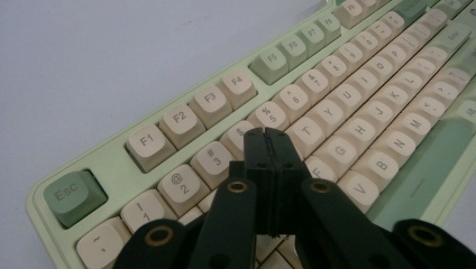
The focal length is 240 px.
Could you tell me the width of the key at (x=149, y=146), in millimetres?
Approximately 17 millimetres
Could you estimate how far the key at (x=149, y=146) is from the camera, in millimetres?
Approximately 114 millimetres
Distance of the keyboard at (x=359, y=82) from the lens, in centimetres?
Approximately 14.9 centimetres
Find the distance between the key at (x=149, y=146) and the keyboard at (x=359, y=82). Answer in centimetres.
Approximately 12.7 centimetres
